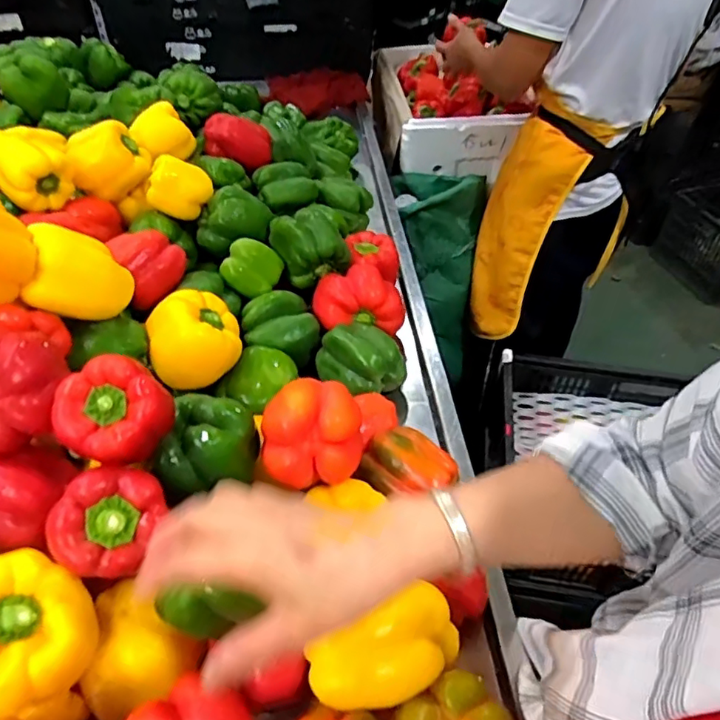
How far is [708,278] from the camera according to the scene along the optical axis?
1.911m

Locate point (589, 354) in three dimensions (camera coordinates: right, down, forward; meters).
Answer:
(0.861, -0.021, 2.109)

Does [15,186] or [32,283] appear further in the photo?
[15,186]

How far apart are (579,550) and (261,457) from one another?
0.291 m

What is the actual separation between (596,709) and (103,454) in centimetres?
35.2

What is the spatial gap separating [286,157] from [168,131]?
0.595 ft

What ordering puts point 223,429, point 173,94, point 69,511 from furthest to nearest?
1. point 173,94
2. point 223,429
3. point 69,511

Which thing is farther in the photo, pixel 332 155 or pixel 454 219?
pixel 454 219

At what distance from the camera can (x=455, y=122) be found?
1163 millimetres

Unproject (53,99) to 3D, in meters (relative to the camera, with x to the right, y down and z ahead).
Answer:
(-0.465, -0.395, 0.853)

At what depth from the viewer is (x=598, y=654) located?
0.283m

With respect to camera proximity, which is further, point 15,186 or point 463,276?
point 463,276

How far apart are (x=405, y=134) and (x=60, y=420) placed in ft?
3.211

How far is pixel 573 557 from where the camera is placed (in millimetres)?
354

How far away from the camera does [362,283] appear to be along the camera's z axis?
711 millimetres

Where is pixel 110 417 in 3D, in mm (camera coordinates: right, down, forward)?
(-190, 44, 429)

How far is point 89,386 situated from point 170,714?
0.784 ft

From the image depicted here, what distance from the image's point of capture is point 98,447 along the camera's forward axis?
41.9 cm

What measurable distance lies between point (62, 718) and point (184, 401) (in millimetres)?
254

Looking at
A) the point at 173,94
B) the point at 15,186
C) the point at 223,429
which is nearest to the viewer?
the point at 223,429

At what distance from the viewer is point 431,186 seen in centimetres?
119.8

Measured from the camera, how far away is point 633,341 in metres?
2.049

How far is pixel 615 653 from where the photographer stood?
0.267 meters
